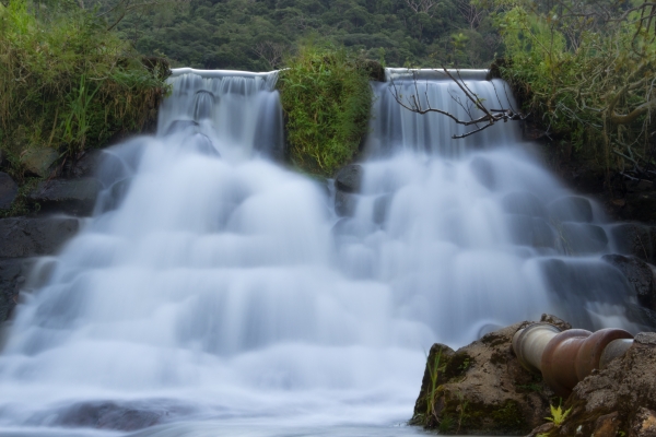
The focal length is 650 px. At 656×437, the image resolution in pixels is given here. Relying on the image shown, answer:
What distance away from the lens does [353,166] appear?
8984 millimetres

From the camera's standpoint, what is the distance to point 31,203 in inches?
316

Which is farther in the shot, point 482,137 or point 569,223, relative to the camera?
point 482,137

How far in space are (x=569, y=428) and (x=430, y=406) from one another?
1.43m

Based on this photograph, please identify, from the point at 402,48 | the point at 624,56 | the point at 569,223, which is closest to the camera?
the point at 624,56

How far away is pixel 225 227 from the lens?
7.94 meters

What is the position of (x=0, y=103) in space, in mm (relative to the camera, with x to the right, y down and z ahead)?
(-4447, -1567, 8797)

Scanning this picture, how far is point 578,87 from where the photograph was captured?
7016mm

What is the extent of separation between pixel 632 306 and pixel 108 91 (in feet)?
23.9

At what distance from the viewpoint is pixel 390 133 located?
32.8ft

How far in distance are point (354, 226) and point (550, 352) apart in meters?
5.14

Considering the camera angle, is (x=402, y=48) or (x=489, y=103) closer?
(x=489, y=103)

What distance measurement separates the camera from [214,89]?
1033cm

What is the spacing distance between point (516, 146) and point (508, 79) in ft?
4.33

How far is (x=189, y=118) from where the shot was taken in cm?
986

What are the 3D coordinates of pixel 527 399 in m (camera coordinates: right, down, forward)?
(1.06, 0.96, 3.43)

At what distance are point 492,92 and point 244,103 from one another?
3.94 m

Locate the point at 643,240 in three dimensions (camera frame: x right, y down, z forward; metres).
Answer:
(3.93, 0.28, 8.08)

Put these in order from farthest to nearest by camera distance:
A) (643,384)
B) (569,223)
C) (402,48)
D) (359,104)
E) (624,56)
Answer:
(402,48), (359,104), (569,223), (624,56), (643,384)

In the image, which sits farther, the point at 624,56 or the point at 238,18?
the point at 238,18

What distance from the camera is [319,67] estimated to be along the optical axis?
32.8 ft

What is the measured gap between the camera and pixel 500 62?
421 inches

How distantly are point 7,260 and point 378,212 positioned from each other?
14.4ft
